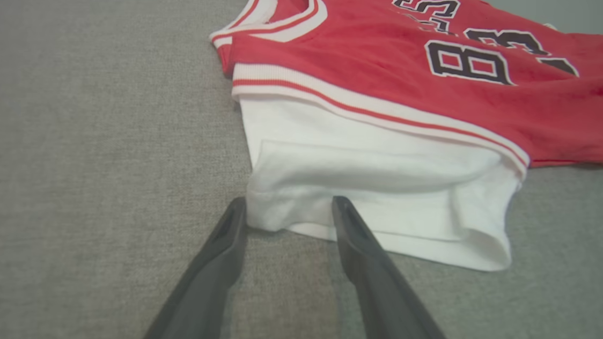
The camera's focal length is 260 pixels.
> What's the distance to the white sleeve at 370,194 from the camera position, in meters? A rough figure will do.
I'd estimate 0.12 meters.
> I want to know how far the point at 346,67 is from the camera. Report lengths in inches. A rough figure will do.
Close to 6 inches.
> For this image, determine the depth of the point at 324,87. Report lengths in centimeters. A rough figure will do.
It's 14 centimeters away.
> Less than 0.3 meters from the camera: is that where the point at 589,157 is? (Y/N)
Y
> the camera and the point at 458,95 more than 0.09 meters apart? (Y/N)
Y
